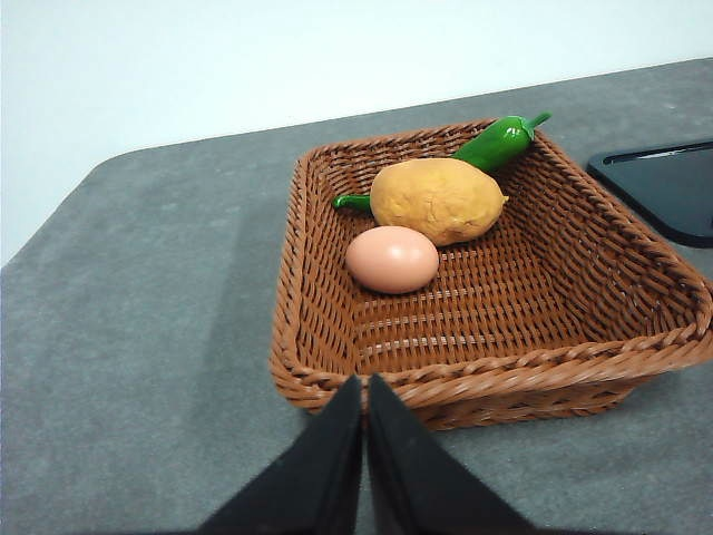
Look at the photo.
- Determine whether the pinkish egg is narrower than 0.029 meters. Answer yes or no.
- No.
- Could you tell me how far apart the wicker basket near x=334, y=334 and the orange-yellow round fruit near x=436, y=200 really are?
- Around 0.117 meters.
